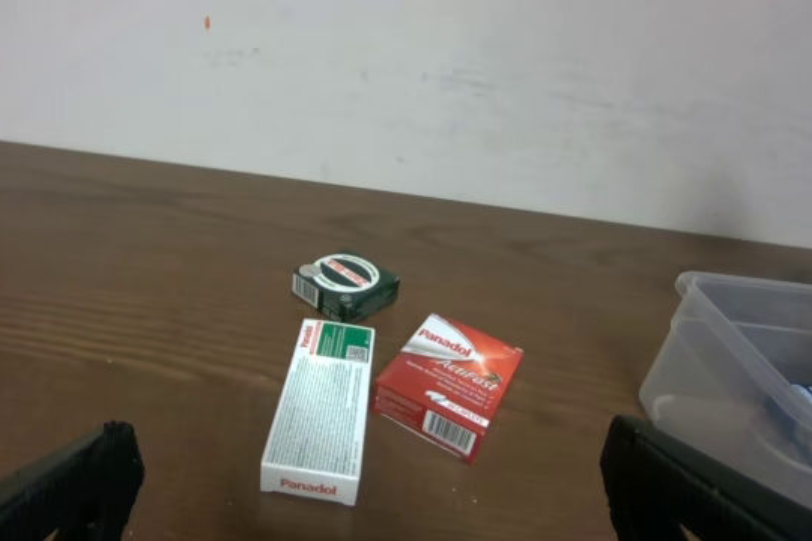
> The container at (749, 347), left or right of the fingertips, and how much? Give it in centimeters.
19.9 to the right
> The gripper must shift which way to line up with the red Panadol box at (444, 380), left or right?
right
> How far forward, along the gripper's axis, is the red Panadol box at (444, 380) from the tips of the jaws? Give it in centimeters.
17.0
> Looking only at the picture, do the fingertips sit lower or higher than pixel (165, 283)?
Lower.
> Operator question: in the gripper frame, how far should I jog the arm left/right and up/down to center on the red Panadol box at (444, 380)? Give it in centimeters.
5.2 to the right, then 12.0 down
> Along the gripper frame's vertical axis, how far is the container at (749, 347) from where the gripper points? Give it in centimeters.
7.1 down
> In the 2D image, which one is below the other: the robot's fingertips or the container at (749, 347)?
The robot's fingertips.
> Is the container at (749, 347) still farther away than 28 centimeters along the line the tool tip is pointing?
No.
